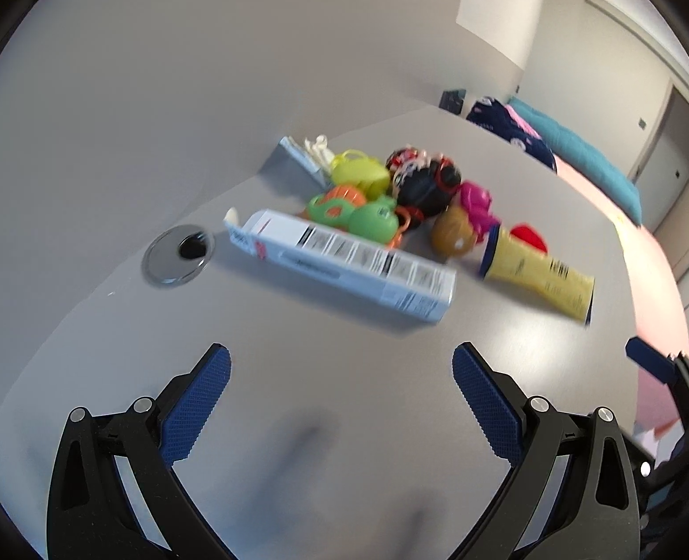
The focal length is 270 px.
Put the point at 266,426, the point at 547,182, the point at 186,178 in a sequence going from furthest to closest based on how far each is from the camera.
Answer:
1. the point at 547,182
2. the point at 186,178
3. the point at 266,426

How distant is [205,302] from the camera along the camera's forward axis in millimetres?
165

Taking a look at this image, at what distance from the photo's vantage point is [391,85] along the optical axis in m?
0.340

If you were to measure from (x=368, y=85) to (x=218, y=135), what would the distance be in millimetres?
226

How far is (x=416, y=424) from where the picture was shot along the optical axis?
135mm

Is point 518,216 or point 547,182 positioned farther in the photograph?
point 547,182

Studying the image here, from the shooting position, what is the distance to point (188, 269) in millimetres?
177

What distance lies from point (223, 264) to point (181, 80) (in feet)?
0.482

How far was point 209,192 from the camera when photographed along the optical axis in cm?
22.3

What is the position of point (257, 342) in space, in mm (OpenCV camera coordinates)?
(-52, 38, 154)

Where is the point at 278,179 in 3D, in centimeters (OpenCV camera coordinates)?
(-6.4, -9.9, 25.0)

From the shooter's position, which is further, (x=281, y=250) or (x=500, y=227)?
(x=500, y=227)

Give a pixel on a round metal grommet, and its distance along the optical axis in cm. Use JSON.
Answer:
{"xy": [179, 256], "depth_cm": 18.3}

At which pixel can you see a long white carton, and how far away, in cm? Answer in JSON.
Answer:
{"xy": [342, 260], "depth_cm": 16.2}

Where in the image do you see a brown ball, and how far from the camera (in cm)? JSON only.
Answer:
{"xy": [452, 234], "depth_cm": 18.7}

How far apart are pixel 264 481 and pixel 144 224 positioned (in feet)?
0.691

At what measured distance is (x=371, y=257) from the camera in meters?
0.165

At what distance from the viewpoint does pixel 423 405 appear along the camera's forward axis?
0.142 m

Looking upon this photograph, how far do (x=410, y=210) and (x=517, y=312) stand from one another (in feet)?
0.394

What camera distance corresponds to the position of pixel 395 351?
0.527ft
